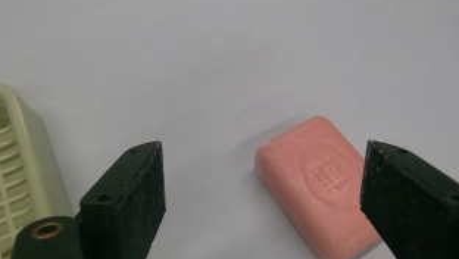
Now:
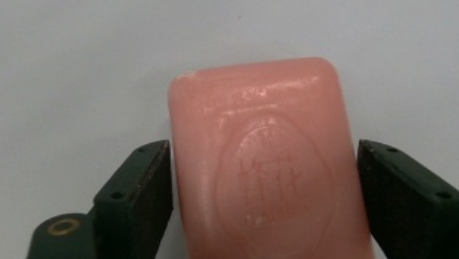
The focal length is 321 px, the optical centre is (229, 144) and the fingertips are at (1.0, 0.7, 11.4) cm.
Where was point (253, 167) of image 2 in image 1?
[319, 169]
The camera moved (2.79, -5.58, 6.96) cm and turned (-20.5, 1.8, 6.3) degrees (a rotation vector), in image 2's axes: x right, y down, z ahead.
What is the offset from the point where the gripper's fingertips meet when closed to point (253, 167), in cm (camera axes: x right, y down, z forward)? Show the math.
Match in image 1: (319, 169)
Lens distortion: small
With the camera's turn undone = (319, 169) rotated by (20.5, -1.8, -6.3) degrees = (307, 42)
Shift in y = 42 - 167 = -125 px
Pixels from centre = 42 - 144 = -102 px
Depth = (focal length × move down - pixels from centre × move ahead) / shift = (321 × (-5.58) - (-102) × 6.96) / (-125) = (-1791.18 - (-709.92)) / (-125) = -1081.26 / (-125) = 8.7 cm
Right of the camera = (x - centre x) × depth / focal length = (253 - 229) × 8.7 / 321 = 0.7 cm
Down from the camera = (y - centre y) × depth / focal length = (167 - 144) × 8.7 / 321 = 0.6 cm
Offset = (right, down, depth) - fingertips = (0.7, 0.6, 8.7) - (1.0, 0.7, 11.4) = (-0.3, -0.1, -2.7) cm
Would the fingertips close on that exact spot? maybe
